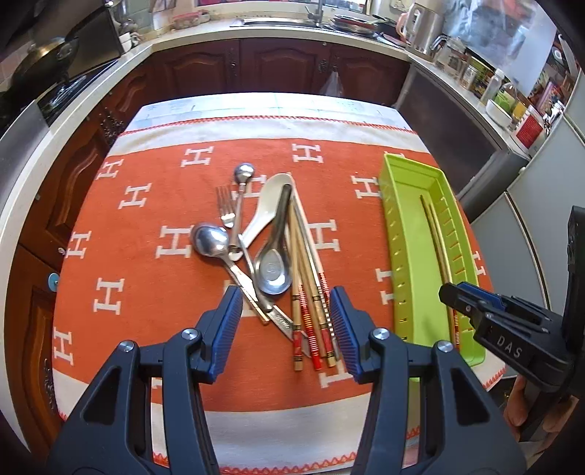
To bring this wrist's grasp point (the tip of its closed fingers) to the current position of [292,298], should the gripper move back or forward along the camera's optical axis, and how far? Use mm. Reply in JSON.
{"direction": "forward", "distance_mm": 117}

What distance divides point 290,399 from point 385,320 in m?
0.15

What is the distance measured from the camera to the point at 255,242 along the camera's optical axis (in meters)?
0.29

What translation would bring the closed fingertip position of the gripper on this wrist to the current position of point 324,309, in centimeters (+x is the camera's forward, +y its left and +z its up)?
(11.6, -4.3, -5.3)

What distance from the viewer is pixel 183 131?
39.8cm

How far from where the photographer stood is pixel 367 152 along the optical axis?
1.345ft

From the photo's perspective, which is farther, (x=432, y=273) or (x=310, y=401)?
(x=432, y=273)

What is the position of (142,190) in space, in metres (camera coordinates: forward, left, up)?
(0.315, 0.237, 0.070)

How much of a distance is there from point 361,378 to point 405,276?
0.21 m

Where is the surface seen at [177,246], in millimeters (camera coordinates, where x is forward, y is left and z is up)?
(274, 143, -19)

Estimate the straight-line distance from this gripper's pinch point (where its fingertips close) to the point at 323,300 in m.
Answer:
0.14

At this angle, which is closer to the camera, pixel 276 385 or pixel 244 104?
pixel 276 385

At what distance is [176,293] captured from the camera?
24.3 cm

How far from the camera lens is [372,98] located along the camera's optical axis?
1021 millimetres

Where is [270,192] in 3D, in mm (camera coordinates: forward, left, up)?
(315, 23, 56)

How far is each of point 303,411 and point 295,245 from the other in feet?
0.66

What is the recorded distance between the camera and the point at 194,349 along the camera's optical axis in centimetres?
7.3

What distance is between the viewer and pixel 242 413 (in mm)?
183

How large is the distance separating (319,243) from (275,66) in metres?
0.95

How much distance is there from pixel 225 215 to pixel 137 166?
0.22m

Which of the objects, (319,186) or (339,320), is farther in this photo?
(319,186)

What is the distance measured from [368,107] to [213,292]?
592mm

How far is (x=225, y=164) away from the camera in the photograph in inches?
13.97

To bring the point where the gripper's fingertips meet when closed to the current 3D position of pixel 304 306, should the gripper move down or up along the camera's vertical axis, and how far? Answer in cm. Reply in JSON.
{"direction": "down", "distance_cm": 4.8}

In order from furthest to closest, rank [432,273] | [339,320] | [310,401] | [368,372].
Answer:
[432,273]
[310,401]
[339,320]
[368,372]

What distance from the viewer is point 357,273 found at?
279mm

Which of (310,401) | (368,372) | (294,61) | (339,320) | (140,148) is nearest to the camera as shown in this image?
(368,372)
